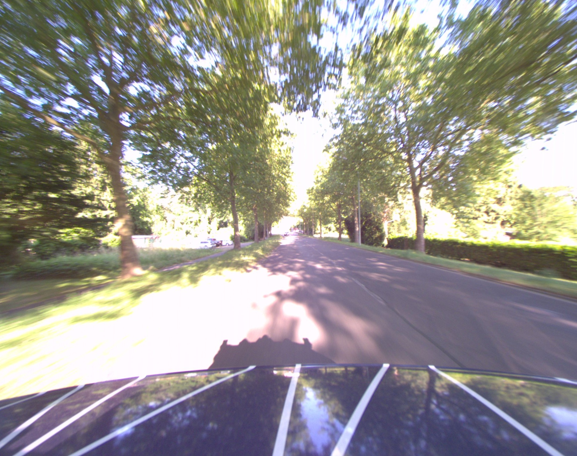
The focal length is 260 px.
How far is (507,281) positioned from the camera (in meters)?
7.10

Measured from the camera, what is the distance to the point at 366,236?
4533cm

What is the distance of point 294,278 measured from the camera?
370 inches

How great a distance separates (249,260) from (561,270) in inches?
653

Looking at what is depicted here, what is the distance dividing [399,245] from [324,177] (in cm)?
1420

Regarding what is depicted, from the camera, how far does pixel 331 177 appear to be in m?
32.9

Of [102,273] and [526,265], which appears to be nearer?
[526,265]

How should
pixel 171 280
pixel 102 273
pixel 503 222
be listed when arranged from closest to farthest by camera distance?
pixel 171 280, pixel 102 273, pixel 503 222

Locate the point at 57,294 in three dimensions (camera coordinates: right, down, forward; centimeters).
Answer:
(-1104, 318, 1286)

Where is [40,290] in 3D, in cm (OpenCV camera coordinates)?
(-1266, 322, 1379)

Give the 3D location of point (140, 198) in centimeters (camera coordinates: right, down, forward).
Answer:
(-2911, -572, 5279)

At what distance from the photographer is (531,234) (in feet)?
70.7

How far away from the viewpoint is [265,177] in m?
26.7

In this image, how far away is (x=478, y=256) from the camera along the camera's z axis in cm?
1931

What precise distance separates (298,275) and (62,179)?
15.1 metres

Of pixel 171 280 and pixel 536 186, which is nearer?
pixel 171 280

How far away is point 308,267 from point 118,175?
8530mm

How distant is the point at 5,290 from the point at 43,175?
21.4 ft

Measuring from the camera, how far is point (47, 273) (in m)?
17.2

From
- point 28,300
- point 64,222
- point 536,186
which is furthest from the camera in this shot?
point 536,186

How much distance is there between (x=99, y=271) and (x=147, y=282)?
1174cm

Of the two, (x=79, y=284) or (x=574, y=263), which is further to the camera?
(x=79, y=284)

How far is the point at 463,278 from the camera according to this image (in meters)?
8.28
